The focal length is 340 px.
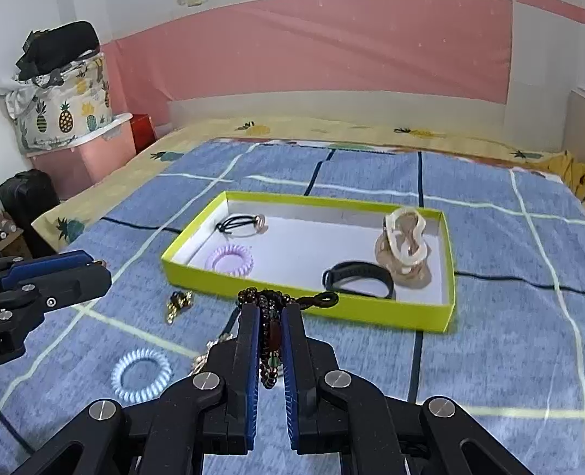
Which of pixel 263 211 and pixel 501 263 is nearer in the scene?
pixel 501 263

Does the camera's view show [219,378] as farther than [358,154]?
No

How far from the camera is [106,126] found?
129.5 cm

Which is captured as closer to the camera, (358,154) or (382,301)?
(382,301)

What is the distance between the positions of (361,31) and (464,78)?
47.6 centimetres

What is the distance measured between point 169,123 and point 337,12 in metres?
1.143

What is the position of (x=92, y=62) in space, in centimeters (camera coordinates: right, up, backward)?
(-87.9, 78.3, -115.6)

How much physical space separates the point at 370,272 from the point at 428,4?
129.1 cm

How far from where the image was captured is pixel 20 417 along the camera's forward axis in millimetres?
186

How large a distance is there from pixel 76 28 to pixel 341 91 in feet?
4.124

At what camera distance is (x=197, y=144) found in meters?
1.454

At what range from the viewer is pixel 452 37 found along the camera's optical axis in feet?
3.520

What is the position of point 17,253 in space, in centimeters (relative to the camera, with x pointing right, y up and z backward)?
(-128.2, -8.3, -118.4)

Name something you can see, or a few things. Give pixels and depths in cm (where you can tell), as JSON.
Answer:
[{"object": "small gold-and-black trinket", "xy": [178, 303], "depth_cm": 29.9}, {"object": "yellow-green tray", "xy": [342, 311]}, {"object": "blue checked blanket", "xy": [487, 409], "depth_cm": 19.6}, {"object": "bed", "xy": [514, 355], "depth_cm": 23.0}, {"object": "light-blue spiral hair tie", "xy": [140, 377]}]

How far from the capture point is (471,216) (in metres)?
0.402

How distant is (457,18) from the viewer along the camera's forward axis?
1016 millimetres

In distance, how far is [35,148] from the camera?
46.70 inches

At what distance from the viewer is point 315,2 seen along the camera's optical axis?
1.182 metres
